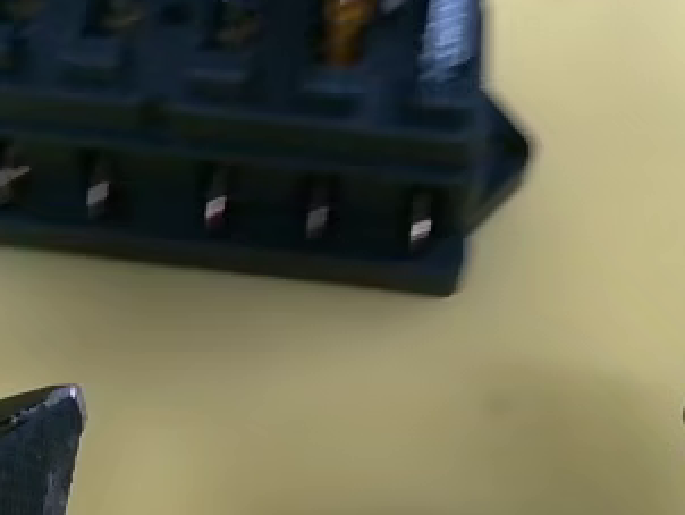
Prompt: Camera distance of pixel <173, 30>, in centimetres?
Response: around 12.7 centimetres

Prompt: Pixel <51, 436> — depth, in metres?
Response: around 0.089 metres

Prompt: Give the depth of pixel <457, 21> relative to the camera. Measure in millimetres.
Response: around 127 millimetres

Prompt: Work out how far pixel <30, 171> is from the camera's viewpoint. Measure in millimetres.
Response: around 129 millimetres

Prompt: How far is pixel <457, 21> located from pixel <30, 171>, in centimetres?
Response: around 6.4 centimetres

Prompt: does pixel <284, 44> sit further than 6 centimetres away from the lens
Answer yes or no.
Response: yes

